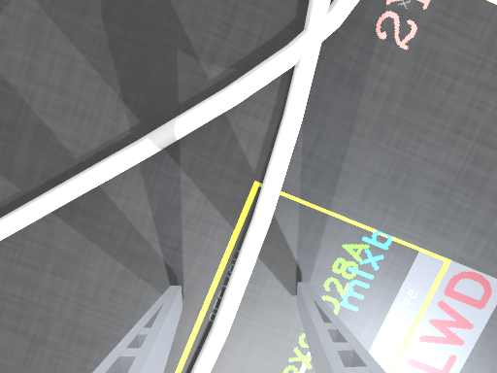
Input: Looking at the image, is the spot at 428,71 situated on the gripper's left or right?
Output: right
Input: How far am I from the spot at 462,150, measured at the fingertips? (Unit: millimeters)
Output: around 96 millimeters
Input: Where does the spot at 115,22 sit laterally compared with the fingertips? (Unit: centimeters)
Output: 4.1 centimeters left
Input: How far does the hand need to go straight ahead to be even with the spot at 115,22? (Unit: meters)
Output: around 0.007 meters
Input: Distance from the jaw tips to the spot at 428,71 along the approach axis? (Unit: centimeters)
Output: around 0.6 centimeters
